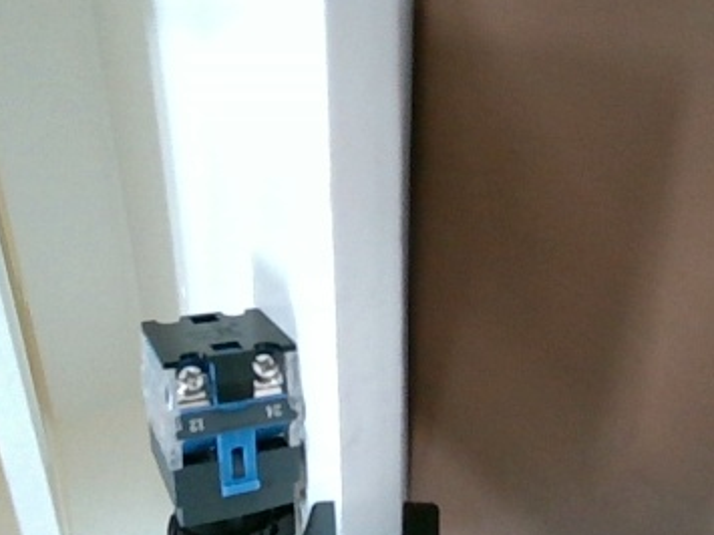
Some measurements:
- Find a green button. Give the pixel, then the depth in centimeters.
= not in view
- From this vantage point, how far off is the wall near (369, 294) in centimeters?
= 12.6
